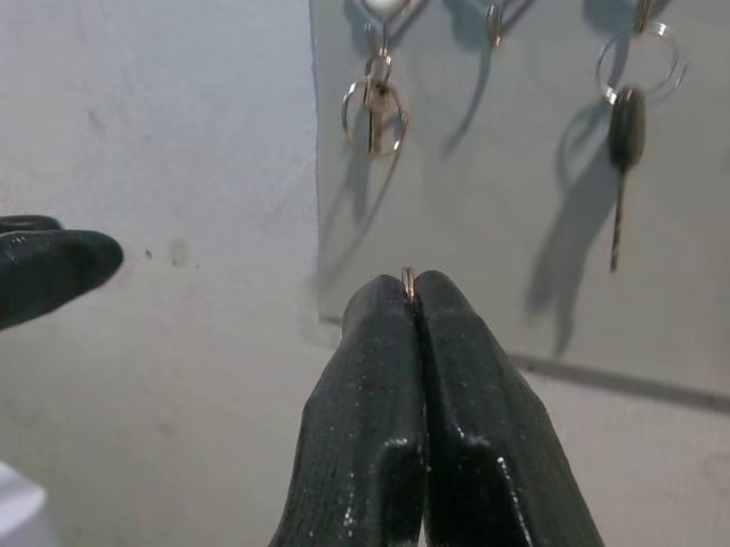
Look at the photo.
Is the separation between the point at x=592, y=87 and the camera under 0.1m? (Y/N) N
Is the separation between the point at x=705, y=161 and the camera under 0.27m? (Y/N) Y
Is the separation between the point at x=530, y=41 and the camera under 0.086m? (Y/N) N
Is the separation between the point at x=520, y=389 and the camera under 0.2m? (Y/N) Y
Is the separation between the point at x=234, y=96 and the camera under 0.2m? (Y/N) N
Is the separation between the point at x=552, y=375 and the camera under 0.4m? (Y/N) Y
